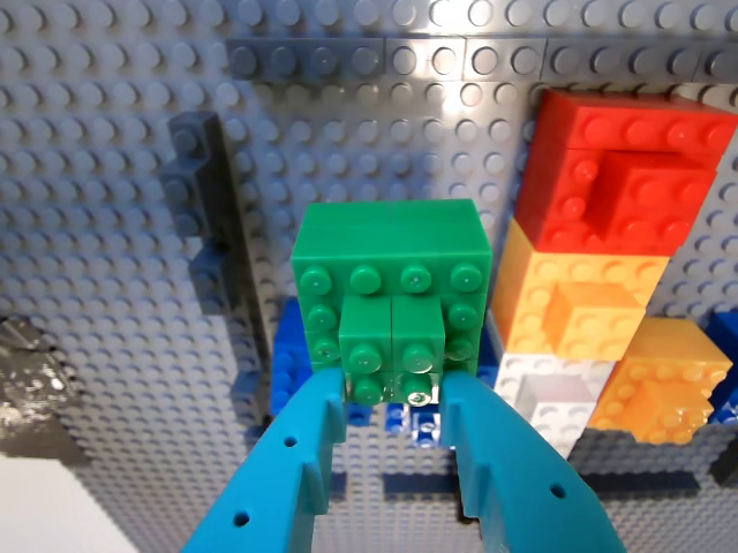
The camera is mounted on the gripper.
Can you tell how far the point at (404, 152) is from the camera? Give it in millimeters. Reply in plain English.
The z-distance from the camera to the point at (404, 152) is 98 mm.

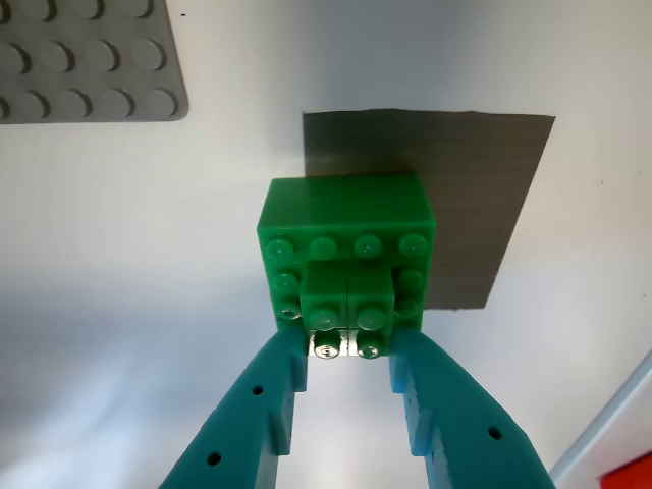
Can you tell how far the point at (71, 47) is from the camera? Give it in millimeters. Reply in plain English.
The z-distance from the camera to the point at (71, 47) is 62 mm.

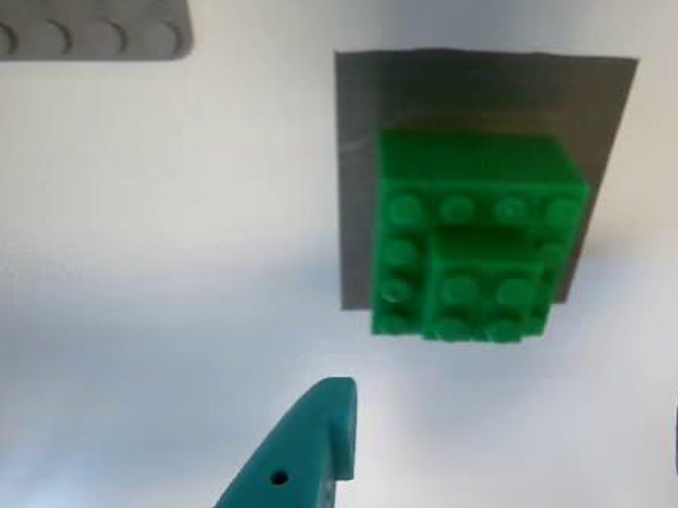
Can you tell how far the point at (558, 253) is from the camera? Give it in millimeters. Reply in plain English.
The z-distance from the camera to the point at (558, 253) is 81 mm.

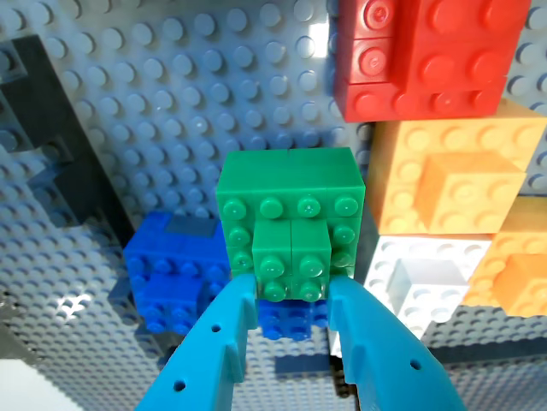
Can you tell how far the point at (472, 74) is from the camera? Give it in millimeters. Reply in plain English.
The z-distance from the camera to the point at (472, 74) is 49 mm.

